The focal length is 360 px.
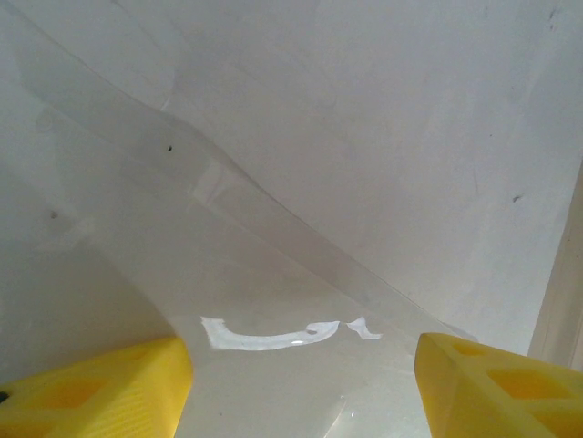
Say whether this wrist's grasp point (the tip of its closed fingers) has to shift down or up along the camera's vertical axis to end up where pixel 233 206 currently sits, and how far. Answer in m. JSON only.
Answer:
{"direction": "up", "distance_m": 0.038}

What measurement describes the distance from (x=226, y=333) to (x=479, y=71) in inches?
4.18

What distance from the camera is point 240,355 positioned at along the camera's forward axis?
0.321ft

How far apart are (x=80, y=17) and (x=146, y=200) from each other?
3.7 cm

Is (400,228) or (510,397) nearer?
(510,397)

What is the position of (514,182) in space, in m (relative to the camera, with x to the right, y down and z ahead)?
(0.079, -0.013, 0.126)

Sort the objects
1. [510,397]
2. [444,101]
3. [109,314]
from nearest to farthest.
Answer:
[510,397]
[109,314]
[444,101]

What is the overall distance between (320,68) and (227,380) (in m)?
0.086

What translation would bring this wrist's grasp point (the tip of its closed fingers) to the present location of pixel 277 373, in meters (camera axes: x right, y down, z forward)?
(-0.006, 0.010, 0.011)

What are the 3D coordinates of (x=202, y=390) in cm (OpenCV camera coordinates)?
(-2.4, 4.6, 9.6)

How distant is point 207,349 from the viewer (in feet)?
0.307

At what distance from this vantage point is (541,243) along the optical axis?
0.141m

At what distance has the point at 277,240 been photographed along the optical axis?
9.4cm

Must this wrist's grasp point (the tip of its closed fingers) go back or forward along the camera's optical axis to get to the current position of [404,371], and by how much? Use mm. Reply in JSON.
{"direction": "forward", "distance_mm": 33}

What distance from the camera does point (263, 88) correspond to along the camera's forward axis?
83mm

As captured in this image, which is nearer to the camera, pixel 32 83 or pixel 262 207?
pixel 32 83

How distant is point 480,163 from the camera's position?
0.384 feet

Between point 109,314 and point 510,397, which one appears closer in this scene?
point 510,397

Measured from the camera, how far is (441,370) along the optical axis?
0.257 ft

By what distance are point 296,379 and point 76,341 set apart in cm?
6.1

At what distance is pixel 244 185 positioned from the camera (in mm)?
87

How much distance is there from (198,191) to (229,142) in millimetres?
13

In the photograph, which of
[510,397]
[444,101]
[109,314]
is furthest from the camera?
[444,101]

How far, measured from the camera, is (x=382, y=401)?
12.5cm

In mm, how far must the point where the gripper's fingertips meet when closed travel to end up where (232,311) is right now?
20

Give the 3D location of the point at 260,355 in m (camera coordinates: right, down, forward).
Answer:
(-0.009, 0.038, 0.100)

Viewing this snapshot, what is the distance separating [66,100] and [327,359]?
0.095 meters
